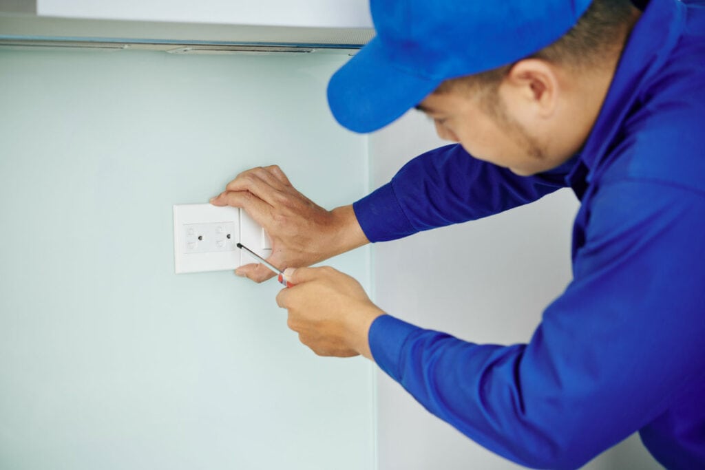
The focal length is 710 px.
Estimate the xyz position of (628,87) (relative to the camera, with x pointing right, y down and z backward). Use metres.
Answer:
(0.25, -0.13, -0.63)

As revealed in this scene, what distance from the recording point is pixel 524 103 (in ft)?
2.10

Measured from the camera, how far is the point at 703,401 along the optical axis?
2.23 ft

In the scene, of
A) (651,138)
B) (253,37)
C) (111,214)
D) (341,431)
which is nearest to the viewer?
(651,138)

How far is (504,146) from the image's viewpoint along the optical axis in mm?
677

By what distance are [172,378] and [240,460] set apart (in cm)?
18

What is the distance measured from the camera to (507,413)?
2.02ft

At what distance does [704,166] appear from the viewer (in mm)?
569

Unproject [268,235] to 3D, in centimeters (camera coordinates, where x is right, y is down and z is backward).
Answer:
(-12, 0, -101)

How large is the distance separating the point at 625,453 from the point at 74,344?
0.94 m

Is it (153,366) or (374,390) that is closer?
(153,366)

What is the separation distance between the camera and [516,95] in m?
0.63

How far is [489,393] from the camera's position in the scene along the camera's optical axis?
2.06 ft

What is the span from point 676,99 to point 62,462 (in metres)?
0.87

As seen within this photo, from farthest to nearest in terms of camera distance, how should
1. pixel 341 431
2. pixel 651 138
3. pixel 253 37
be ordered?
pixel 341 431, pixel 253 37, pixel 651 138

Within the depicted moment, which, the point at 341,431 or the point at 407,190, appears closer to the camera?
the point at 407,190

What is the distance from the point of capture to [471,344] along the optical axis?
0.68m

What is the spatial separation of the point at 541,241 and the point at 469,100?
612 mm

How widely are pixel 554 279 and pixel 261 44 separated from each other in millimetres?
666

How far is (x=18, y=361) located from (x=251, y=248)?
336 millimetres

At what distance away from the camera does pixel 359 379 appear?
1168mm

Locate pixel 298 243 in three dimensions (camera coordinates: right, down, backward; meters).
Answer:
(-0.08, 0.01, -0.99)

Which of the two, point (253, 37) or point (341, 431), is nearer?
point (253, 37)
